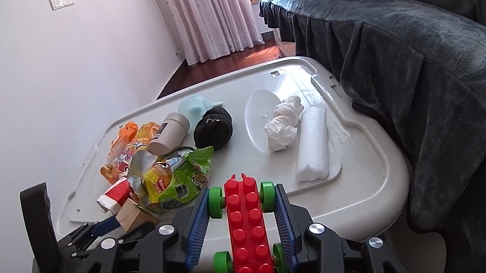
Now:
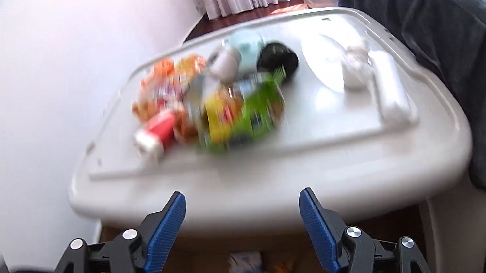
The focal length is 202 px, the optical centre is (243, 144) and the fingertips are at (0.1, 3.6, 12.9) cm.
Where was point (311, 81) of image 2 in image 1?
[244, 142]
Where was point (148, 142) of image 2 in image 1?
[108, 202]
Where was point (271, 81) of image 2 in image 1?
[191, 158]
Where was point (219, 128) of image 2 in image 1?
[155, 195]
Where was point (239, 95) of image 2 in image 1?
[170, 168]
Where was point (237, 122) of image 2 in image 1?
[166, 191]
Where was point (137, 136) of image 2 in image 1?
[100, 197]
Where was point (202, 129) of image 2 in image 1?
[143, 195]
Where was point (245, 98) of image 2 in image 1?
[173, 171]
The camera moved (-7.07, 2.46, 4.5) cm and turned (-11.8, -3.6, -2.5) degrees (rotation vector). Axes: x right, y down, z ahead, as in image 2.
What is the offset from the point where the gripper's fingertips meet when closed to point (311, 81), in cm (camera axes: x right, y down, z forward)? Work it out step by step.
In image 1: (244, 142)
Lens distortion: too large to triangulate
Estimated depth ≈ 24.5 cm
Right of the camera ≈ 9.0 cm
Down from the camera ≈ -8.3 cm
Offset = (right, down, depth) − fingertips = (9.0, -8.3, 24.5) − (0.1, 3.6, 12.9) = (8.9, -11.9, 11.6) cm
Would the fingertips close on that exact spot? no
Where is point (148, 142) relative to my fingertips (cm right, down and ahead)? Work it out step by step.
In image 1: (108, 202)
Lens distortion: too large to triangulate
Estimated depth ≈ 21.2 cm
Right of the camera ≈ -10.8 cm
Down from the camera ≈ -0.2 cm
Offset = (right, down, depth) − fingertips = (-10.8, -0.2, 21.2) − (0.1, 3.6, 12.9) = (-10.9, -3.8, 8.3) cm
Would the fingertips close on that exact spot? no
